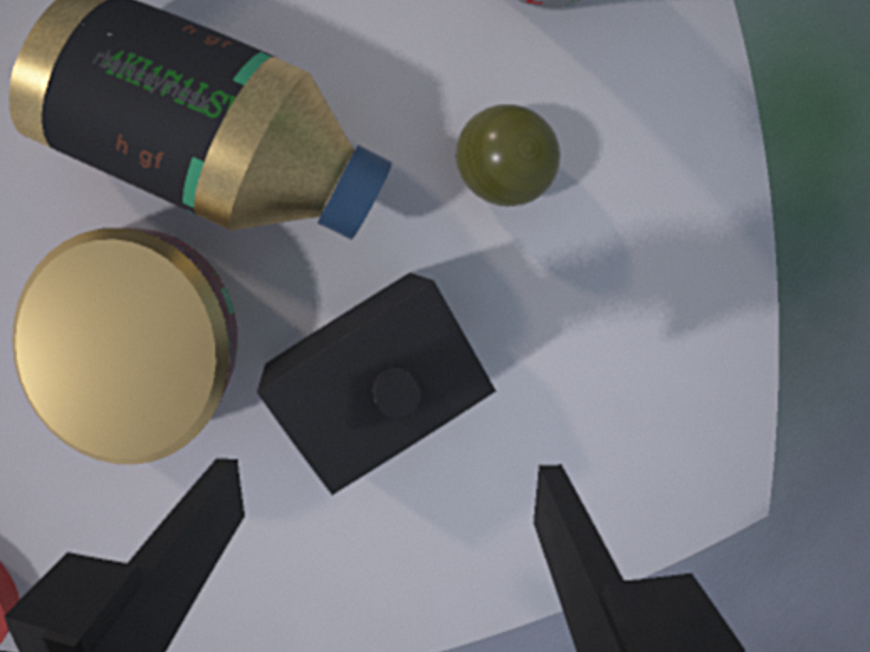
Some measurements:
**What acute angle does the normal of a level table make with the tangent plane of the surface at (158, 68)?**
79°.

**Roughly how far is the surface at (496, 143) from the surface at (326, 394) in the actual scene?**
0.10 m.

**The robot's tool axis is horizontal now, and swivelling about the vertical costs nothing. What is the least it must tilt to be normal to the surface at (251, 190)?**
43°.

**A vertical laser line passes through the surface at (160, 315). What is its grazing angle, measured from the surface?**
90°.

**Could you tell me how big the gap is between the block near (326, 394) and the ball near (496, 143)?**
0.04 m.

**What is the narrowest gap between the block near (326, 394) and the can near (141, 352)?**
0.01 m.

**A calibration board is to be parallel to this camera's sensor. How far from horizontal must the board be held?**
16°.

